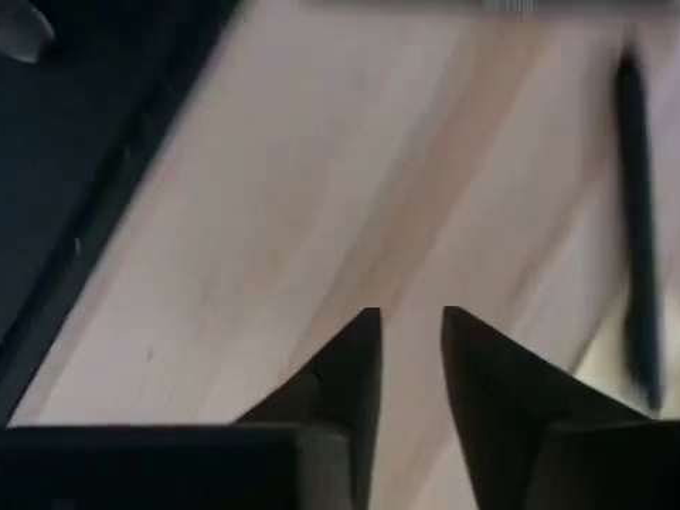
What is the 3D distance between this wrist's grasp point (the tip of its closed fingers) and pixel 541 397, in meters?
0.047

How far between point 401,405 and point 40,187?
136 mm

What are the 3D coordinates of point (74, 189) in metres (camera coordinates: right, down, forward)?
(-0.080, -0.020, 0.145)

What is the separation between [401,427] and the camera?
16.5cm

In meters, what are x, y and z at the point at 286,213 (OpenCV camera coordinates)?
(-0.017, -0.014, 0.153)

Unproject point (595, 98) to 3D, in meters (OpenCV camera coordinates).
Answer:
(0.093, -0.057, 0.159)

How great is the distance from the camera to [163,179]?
0.487ft

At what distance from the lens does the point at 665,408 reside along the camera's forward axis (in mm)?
174

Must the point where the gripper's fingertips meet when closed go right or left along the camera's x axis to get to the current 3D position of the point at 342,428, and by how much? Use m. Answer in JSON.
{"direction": "left", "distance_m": 0.020}

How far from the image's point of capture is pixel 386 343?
0.161 metres

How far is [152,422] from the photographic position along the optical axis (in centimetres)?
15.6

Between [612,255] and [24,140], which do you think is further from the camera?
[612,255]

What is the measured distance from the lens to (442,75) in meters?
0.153

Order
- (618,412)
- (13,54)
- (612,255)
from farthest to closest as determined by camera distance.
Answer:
1. (612,255)
2. (13,54)
3. (618,412)

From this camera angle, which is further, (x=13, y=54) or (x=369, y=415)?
(x=13, y=54)

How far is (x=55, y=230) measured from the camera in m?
0.146

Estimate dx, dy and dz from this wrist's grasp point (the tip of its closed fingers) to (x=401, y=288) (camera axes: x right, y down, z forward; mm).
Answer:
(2, -7, 52)

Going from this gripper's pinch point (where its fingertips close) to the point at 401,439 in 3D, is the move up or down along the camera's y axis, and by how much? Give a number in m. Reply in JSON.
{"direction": "down", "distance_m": 0.049}

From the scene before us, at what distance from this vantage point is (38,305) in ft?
0.484

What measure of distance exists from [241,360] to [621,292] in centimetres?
14.2

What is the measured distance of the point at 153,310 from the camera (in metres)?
0.152

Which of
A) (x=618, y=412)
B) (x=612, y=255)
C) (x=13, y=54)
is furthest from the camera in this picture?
(x=612, y=255)

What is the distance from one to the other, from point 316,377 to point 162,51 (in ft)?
0.385

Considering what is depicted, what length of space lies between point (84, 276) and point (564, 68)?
175mm

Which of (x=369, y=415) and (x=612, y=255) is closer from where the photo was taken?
(x=369, y=415)

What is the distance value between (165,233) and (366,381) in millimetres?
102

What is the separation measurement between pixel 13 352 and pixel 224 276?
2.61 inches
